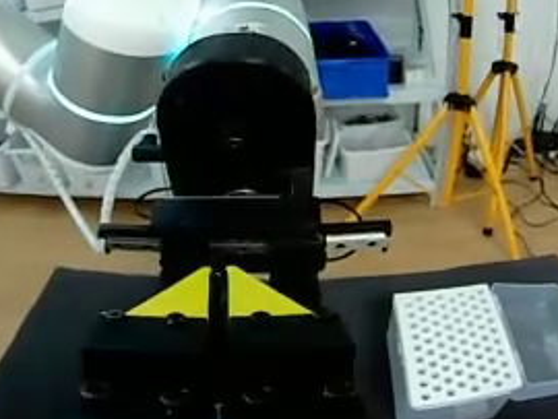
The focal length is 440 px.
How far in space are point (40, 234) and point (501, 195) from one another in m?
1.92

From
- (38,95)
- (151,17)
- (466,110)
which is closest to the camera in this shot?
(151,17)

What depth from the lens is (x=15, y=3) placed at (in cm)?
136.4

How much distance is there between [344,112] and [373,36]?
38.0 centimetres

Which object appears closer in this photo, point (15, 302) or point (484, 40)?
point (15, 302)

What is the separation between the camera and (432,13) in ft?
5.76

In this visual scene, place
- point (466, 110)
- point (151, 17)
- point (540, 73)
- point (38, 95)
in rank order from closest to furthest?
point (151, 17), point (38, 95), point (466, 110), point (540, 73)

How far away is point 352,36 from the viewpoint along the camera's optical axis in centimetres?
180.9

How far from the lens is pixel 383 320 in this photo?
47.2 centimetres

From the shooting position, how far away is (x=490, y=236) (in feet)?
5.59

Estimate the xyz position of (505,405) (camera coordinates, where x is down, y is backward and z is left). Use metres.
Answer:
(0.205, -0.361, -0.226)

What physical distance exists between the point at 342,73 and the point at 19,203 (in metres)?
1.71

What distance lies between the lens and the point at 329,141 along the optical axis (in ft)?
5.87

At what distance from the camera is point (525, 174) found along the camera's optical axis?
6.582 ft

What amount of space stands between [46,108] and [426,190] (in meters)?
1.73

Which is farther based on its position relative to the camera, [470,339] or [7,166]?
[7,166]

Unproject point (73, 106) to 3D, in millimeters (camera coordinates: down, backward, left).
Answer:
(-77, -308, 161)

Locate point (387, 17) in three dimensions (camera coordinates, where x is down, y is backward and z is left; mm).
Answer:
(-878, -1873, -536)

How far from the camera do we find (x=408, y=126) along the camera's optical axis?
2.04 m

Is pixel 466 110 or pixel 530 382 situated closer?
pixel 530 382

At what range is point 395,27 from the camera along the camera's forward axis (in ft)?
6.24

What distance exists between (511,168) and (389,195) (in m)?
0.73

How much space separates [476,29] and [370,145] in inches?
31.78
